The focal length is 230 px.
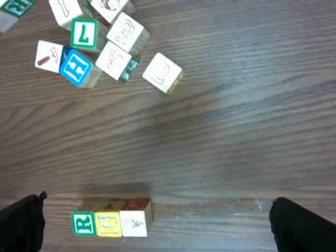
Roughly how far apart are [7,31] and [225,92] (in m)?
0.285

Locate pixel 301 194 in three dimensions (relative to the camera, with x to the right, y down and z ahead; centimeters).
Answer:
(14.5, 7.4, 24.8)

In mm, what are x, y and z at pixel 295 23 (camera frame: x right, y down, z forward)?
(129, -104, 230)

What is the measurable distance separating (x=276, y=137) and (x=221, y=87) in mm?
79

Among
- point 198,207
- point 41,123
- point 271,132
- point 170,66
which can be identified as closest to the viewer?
point 170,66

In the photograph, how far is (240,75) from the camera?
0.244 m

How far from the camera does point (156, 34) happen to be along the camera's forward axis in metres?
0.253

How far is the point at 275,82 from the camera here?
23.9cm

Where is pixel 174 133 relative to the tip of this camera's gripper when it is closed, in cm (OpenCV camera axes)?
(1.0, -2.6, 16.8)

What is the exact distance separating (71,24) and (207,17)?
147mm

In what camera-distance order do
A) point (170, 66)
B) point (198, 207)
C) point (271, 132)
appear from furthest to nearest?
1. point (198, 207)
2. point (271, 132)
3. point (170, 66)

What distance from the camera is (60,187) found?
29.6 centimetres

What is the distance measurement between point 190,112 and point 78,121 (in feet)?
0.459

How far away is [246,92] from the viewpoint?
245 mm

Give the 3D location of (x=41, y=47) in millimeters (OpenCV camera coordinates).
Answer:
(-141, -87, 246)

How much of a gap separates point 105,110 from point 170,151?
9.3 centimetres

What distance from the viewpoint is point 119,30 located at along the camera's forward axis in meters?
0.229

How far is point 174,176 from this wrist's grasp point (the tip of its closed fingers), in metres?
0.176

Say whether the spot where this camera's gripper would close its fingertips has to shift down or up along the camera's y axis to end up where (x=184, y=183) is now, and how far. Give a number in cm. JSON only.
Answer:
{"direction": "down", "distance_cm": 3.3}

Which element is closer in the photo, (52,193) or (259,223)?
(259,223)

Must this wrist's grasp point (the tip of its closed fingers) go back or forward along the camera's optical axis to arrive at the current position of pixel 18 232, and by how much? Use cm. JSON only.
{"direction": "back", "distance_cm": 1.8}

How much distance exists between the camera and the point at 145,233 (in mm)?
251

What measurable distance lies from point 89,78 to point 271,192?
0.238m

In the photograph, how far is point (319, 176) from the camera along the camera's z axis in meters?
0.243

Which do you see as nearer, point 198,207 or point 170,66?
point 170,66

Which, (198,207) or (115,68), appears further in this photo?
(198,207)

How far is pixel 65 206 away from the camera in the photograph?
0.978 ft
